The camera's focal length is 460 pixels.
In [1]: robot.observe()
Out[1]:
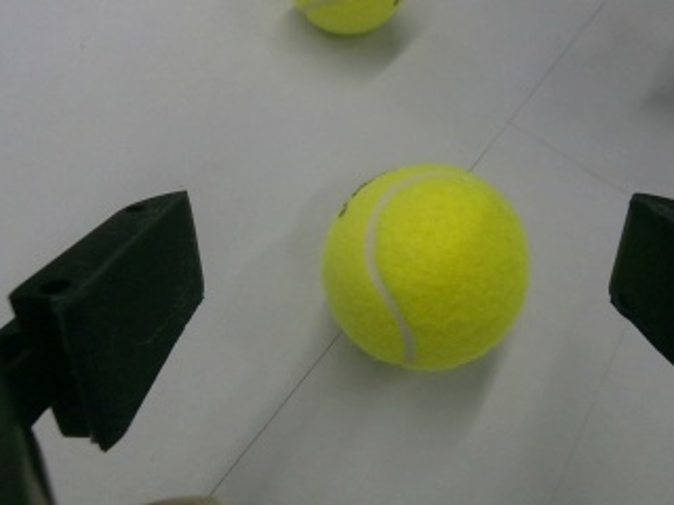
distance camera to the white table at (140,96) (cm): 22.0
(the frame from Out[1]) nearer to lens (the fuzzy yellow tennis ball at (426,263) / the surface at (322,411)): fuzzy yellow tennis ball at (426,263)
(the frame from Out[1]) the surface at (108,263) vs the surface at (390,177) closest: surface at (108,263)
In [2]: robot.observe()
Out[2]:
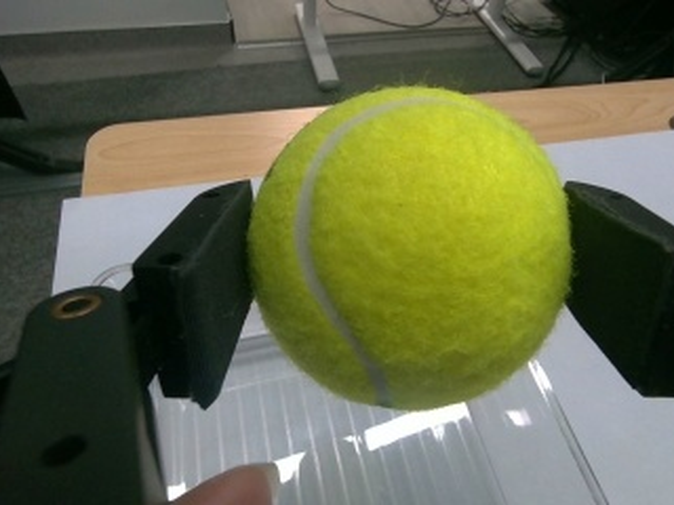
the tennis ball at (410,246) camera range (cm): 8.0
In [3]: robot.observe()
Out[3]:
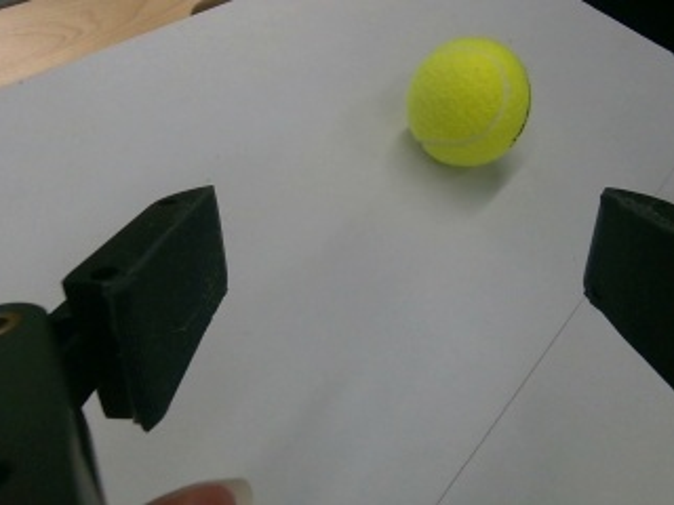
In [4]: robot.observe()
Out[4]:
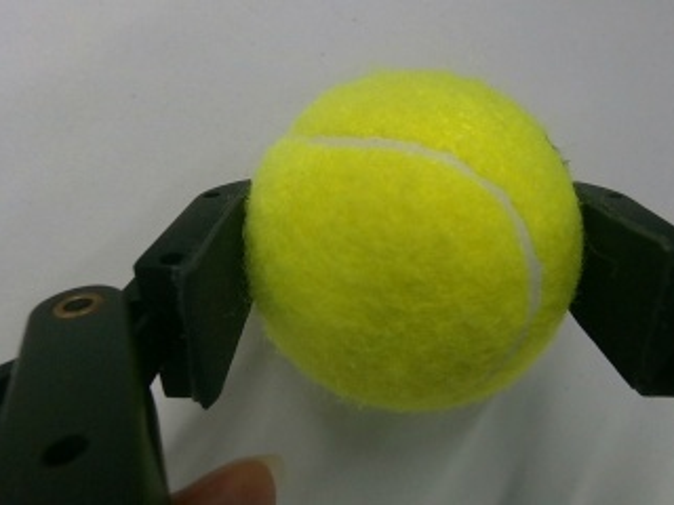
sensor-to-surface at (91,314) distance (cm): 7.4
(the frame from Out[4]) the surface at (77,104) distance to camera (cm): 13.7
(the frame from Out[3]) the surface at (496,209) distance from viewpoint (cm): 24.9
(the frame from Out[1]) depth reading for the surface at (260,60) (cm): 23.7
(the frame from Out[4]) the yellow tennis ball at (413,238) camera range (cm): 7.5
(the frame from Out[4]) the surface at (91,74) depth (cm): 14.0
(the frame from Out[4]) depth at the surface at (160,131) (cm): 13.6
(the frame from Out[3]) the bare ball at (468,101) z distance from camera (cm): 21.6
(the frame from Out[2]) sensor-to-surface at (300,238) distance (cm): 8.7
